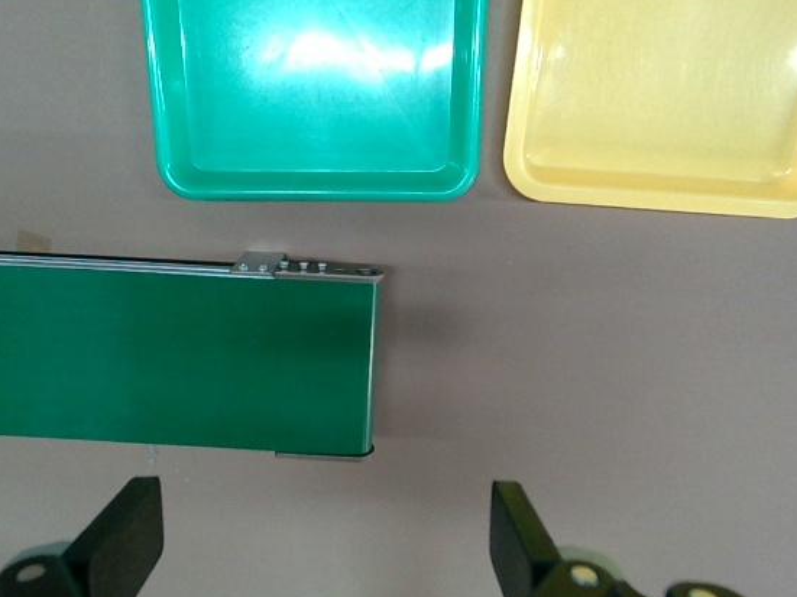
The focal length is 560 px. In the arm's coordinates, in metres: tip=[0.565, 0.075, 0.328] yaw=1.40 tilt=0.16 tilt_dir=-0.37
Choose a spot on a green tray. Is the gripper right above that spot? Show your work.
Green tray: pixel (314, 65)
Going straight down, the gripper lands at: (361, 274)
Gap right in the picture ≈ -0.037 m
Gap up in the picture ≈ 0.155 m
Picture right, in the arm's axes = (cos(yaw), sin(yaw)) = (cos(1.40), sin(1.40)) = (0.170, 0.985)
Picture up, in the arm's axes = (-sin(yaw), cos(yaw)) = (-0.985, 0.170)
Move = gap right * picture right + gap up * picture up = -0.037 * (0.170, 0.985) + 0.155 * (-0.985, 0.170) = (-0.159, -0.010) m
New position = tip + move = (0.565, 0.075) + (-0.159, -0.010) = (0.406, 0.065) m
Distance to move = sqrt((-0.159)^2 + (-0.010)^2) = 0.159 m
Lined up (within 0.02 m)? 0.159 >= 0.02, so no
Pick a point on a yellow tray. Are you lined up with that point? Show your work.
Yellow tray: pixel (671, 90)
Going straight down, the gripper lands at: (361, 274)
Gap right in the picture ≈ 0.243 m
Gap up in the picture ≈ 0.133 m
Picture right, in the arm's axes = (cos(yaw), sin(yaw)) = (cos(1.40), sin(1.40)) = (0.170, 0.985)
Picture up, in the arm's axes = (-sin(yaw), cos(yaw)) = (-0.985, 0.170)
Move = gap right * picture right + gap up * picture up = 0.243 * (0.170, 0.985) + 0.133 * (-0.985, 0.170) = (-0.090, 0.262) m
New position = tip + move = (0.565, 0.075) + (-0.090, 0.262) = (0.475, 0.337) m
Distance to move = sqrt((-0.090)^2 + 0.262^2) = 0.277 m
Lined up (within 0.02 m)? 0.277 >= 0.02, so no
